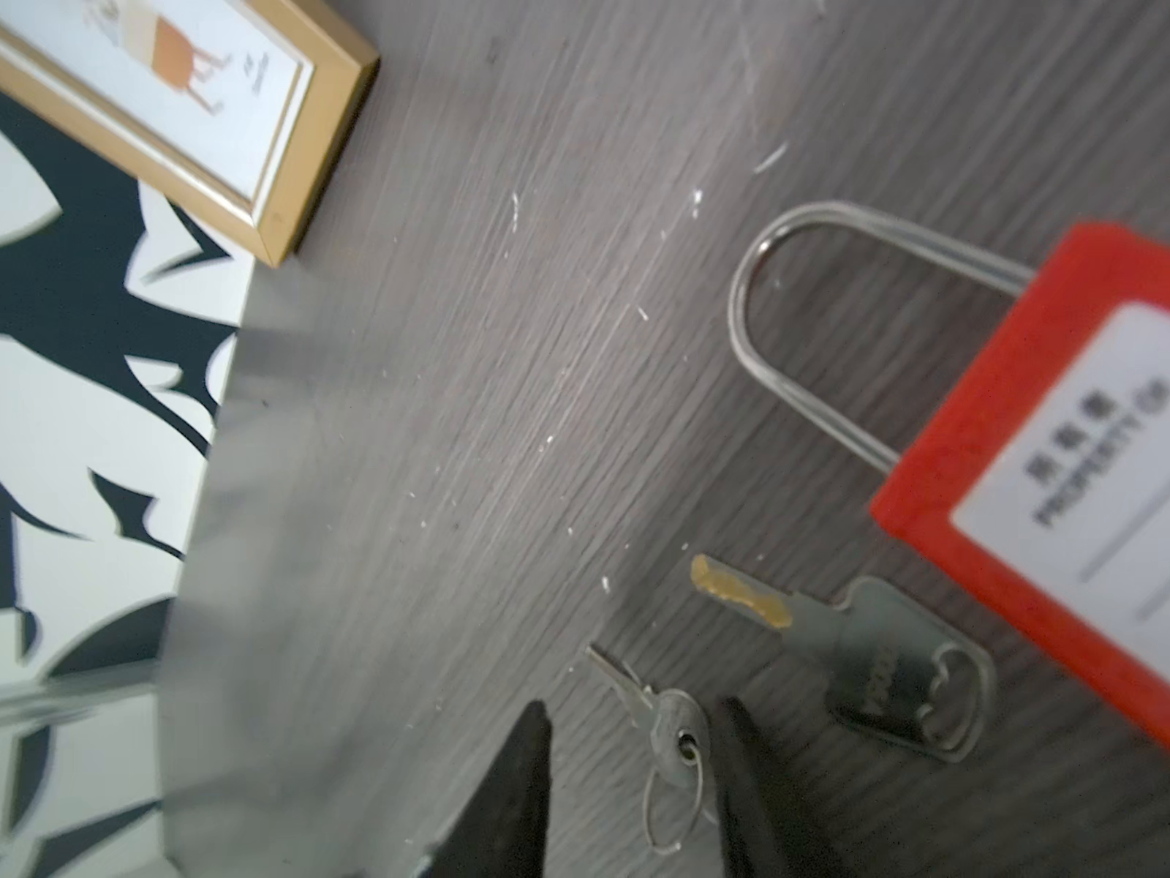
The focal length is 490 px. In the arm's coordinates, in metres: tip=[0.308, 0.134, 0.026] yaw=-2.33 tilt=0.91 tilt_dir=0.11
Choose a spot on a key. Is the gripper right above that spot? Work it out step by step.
Key: at (883, 644)
Where the gripper would land: (681, 700)
Offset right in the image ≈ 0.042 m
Offset up in the image ≈ 0.019 m
Image right, in the arm's axes = (cos(yaw), sin(yaw)) = (cos(-2.33), sin(-2.33)) = (-0.688, -0.725)
Image up, in the arm's axes = (-sin(yaw), cos(yaw)) = (0.725, -0.688)
Move = offset right · image right + offset up · image up = 0.042 · (-0.688, -0.725) + 0.019 · (0.725, -0.688) = (-0.015, -0.044) m
New position = tip + move = (0.308, 0.134) + (-0.015, -0.044) = (0.293, 0.090) m
Length of the move = √((-0.015)² + (-0.044)²) = 0.046 m
Lined up (within 0.02 m)? 0.046 ≥ 0.02, so no
